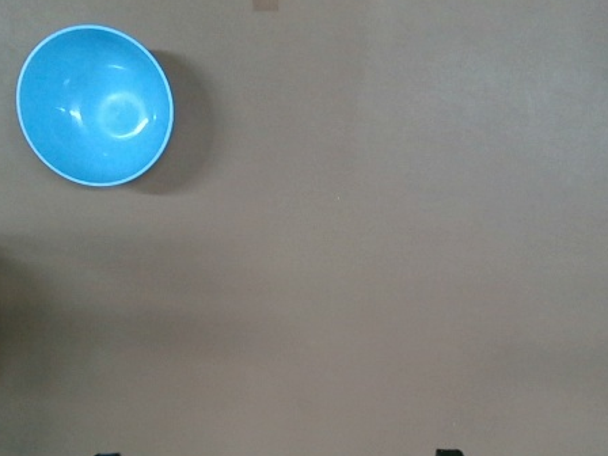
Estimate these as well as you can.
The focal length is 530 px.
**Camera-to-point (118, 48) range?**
47.6 cm

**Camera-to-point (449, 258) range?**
53.5 cm

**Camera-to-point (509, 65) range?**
50.8 cm

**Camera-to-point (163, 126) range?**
48.5 cm

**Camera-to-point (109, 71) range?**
49.7 cm

